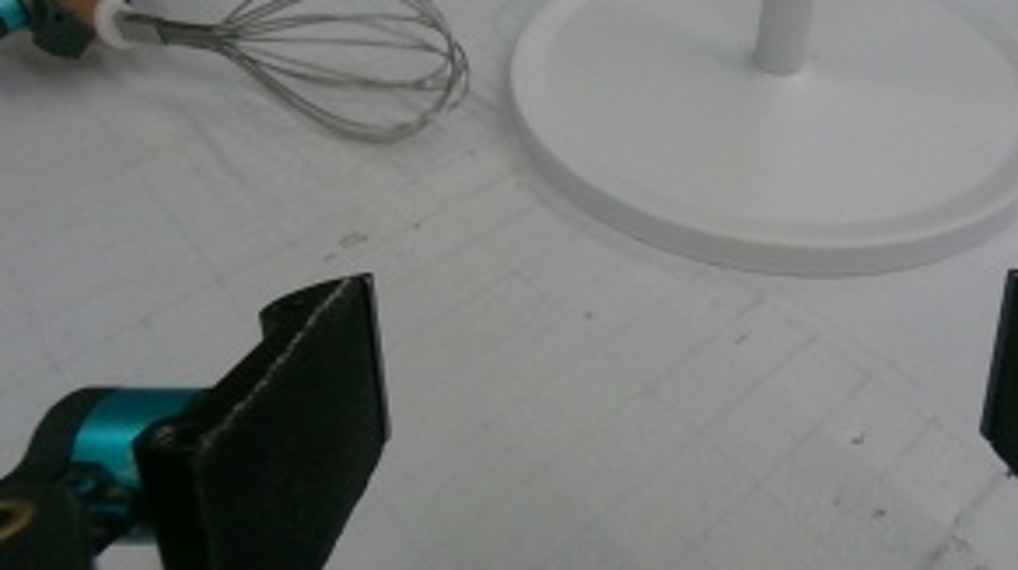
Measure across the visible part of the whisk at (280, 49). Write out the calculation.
Real span ~ 14.7 cm
Opposite edges: (92, 27), (467, 71)
Apparent span = sqrt((467 - 92)**2 + (71 - 27)**2) = 378 px
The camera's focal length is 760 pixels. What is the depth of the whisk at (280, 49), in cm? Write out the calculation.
Depth = focal length * real span / apparent span = 760 * 14.7 / 378 = 29.6 cm
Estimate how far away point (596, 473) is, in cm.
18.8
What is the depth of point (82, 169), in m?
0.271
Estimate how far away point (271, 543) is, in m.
0.073
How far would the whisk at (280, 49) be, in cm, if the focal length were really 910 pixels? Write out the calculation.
Depth = focal length * real span / apparent span = 910 * 14.7 / 378 = 35.4 cm
